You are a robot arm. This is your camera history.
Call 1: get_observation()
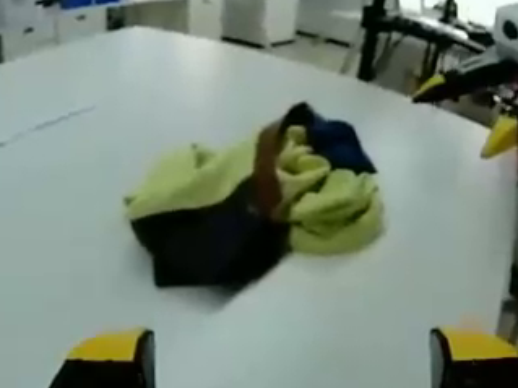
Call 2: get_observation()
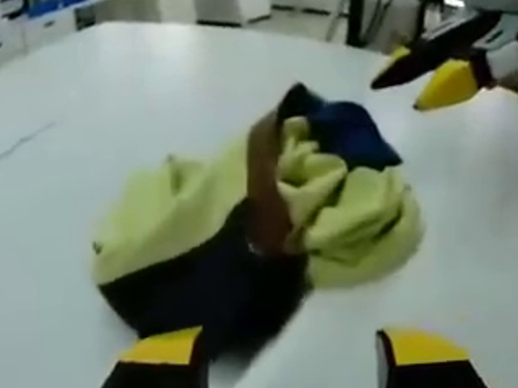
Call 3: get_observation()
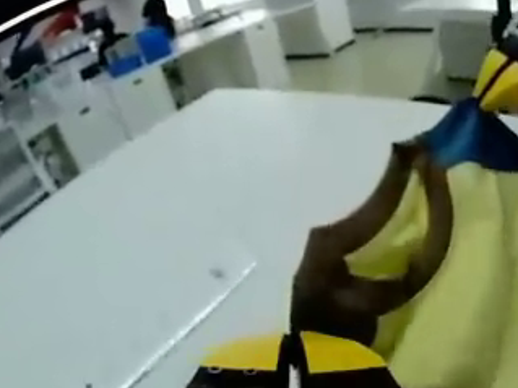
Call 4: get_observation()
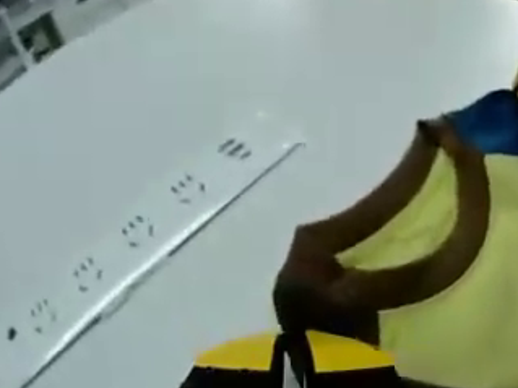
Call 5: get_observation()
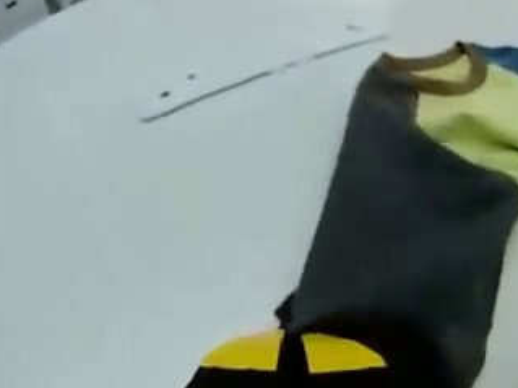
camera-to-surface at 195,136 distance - 0.27m
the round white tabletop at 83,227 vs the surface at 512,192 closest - the surface at 512,192
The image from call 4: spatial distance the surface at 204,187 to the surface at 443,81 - 0.20m
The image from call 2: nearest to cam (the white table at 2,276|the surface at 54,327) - the surface at 54,327
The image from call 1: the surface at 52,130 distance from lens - 0.41m
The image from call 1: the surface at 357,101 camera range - 0.56m
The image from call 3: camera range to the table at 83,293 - 0.41m
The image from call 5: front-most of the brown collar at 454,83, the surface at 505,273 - the surface at 505,273
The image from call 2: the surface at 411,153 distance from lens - 0.31m
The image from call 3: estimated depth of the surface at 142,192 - 0.60m
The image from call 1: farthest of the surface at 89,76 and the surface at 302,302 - the surface at 89,76
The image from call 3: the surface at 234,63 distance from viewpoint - 2.87m
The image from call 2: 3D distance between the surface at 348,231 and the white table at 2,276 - 0.25m
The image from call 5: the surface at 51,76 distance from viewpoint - 0.39m
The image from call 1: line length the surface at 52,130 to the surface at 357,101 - 0.48m
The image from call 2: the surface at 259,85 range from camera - 0.44m
